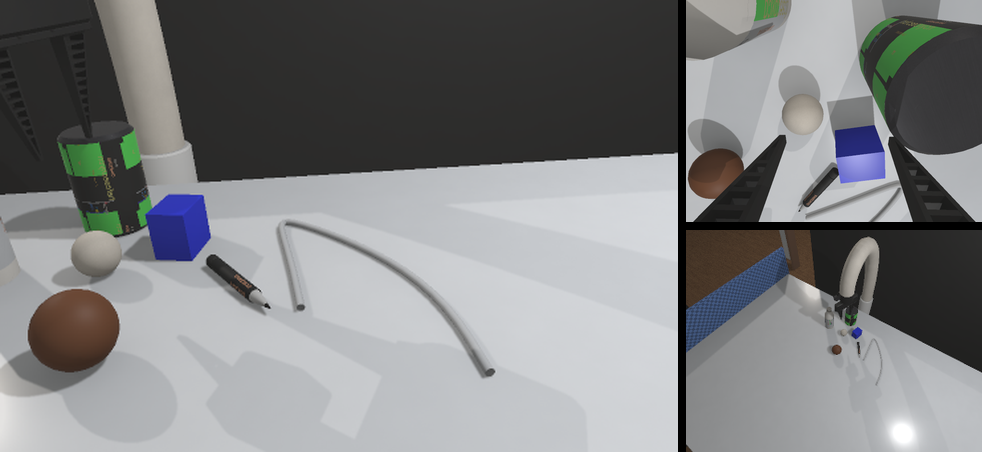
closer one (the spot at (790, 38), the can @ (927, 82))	the can @ (927, 82)
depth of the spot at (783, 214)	12.4 inches
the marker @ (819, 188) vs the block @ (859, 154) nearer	the block
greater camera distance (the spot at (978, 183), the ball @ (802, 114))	the spot at (978, 183)
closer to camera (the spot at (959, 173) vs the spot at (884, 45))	the spot at (884, 45)
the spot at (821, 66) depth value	7.8 inches
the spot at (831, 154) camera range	10.1 inches
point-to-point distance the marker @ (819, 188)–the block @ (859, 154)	4.3 inches
